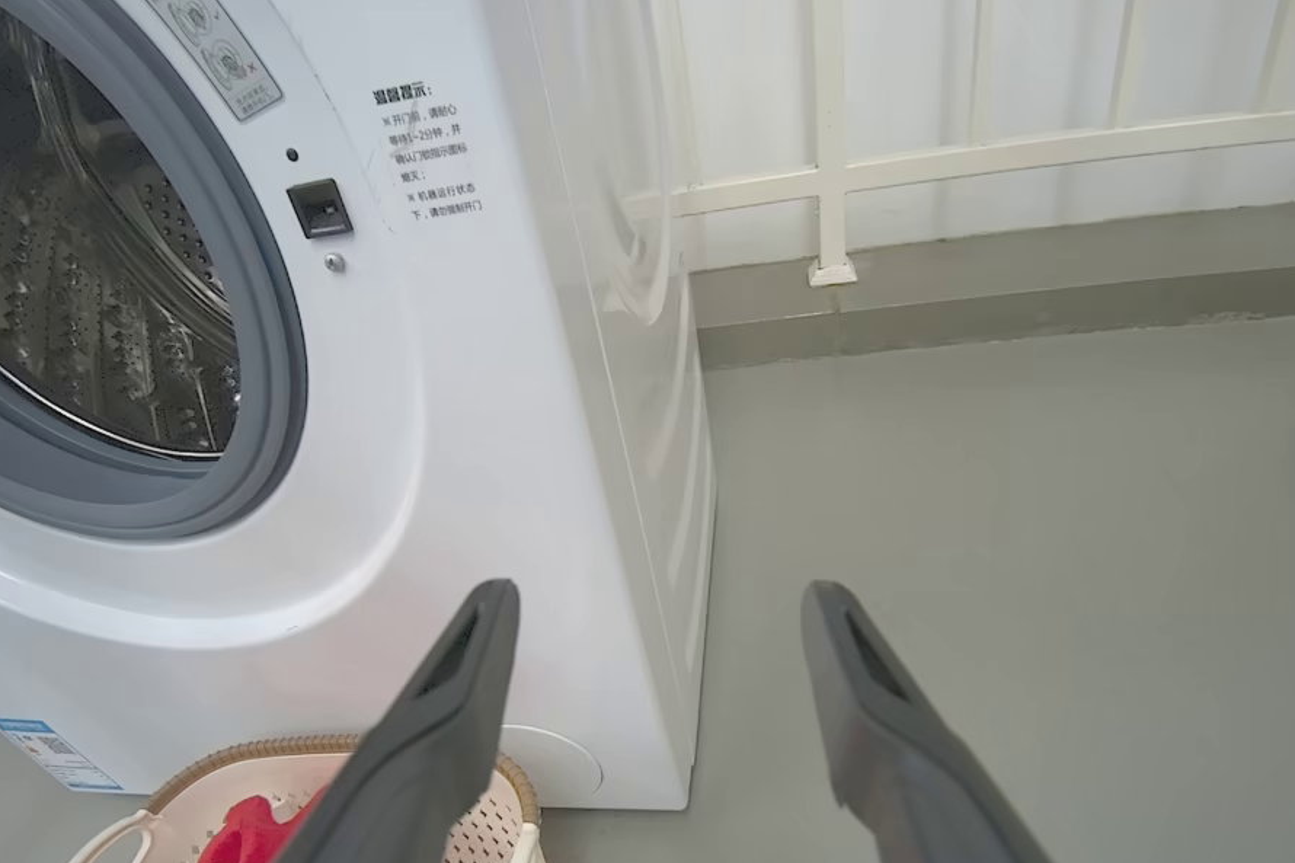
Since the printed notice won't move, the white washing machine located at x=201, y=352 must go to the right in the image to meet it.
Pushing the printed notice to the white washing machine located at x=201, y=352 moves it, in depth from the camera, farther
